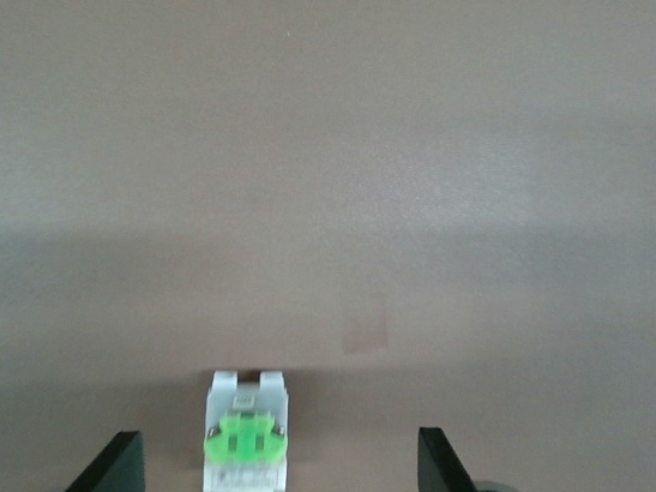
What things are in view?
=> A white and green connector, dark gripper fingers, a plain surface
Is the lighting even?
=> No, the surface has soft brighter patches and darker shadowy bands.
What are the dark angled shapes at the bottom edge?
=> Gripper fingers
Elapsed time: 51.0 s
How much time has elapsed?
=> The elapsed time is 51.0 s.
What distance is the white green connector seen at (242, 450) from the camera at? I need it in cm.
=> 20.1 centimeters
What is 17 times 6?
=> 17 times 6 is 102.
